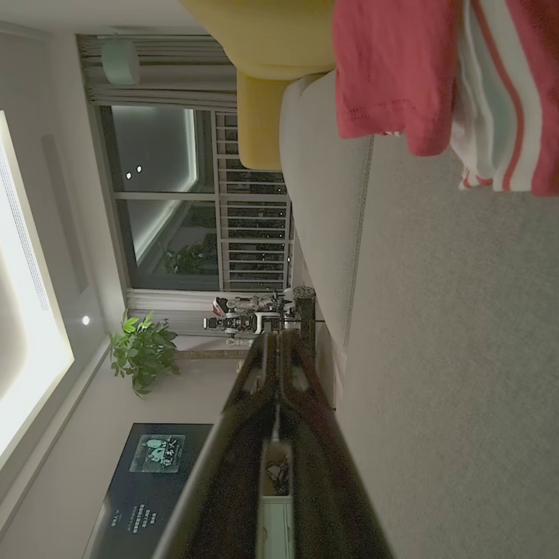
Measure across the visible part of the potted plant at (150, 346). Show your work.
Physical size ≈ 68.7 cm
Edges: (114, 370), (173, 332)
Size in pixels = √((173 − 114)² + (370 − 332)²) = 70 px
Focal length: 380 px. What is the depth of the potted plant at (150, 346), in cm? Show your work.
Depth = focal length × physical size ÷ size in pixels = 380 × 68.7 ÷ 70 = 372.9 cm
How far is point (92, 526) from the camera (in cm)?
264.5
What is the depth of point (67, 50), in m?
3.26
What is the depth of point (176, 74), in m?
3.40
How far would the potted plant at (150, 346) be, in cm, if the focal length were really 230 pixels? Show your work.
Depth = focal length × physical size ÷ size in pixels = 230 × 68.7 ÷ 70 = 225.7 cm
